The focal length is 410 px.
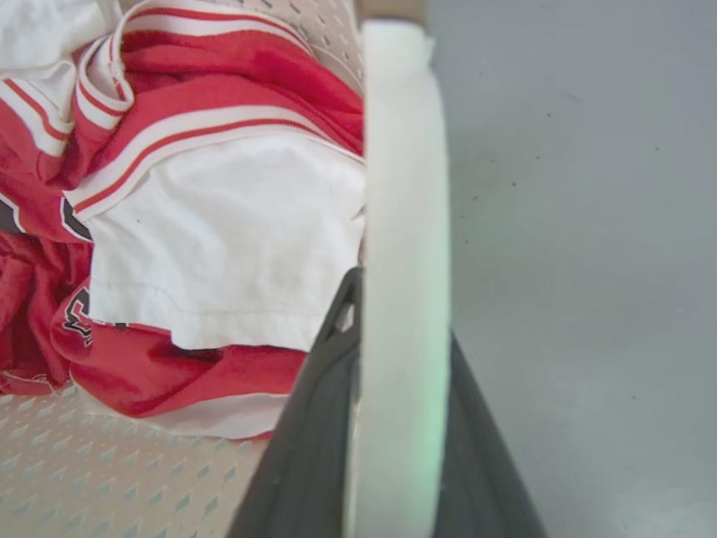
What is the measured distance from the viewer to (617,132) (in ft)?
0.664

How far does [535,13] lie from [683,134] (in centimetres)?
9.7

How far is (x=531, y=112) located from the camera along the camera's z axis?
207 mm

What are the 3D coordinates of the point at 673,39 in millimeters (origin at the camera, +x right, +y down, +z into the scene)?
(155, -113, 189)

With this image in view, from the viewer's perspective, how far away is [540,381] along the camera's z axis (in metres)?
0.235

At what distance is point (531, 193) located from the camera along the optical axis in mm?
215

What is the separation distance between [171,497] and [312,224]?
0.136 m

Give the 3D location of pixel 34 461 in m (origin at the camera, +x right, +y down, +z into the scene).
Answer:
(-0.156, 0.093, 0.204)

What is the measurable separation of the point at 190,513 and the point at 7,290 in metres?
0.163

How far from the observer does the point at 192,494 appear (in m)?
0.190

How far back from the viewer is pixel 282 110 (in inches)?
7.38

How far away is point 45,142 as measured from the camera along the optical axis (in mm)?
192

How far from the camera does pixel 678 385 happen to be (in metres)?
0.222

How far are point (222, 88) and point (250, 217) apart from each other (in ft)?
0.198

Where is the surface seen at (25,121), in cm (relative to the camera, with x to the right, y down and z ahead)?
(-15.5, -6.9, 19.3)

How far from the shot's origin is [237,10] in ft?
0.619

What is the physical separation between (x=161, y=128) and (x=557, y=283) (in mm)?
214

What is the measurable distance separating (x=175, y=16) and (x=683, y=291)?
0.955 ft
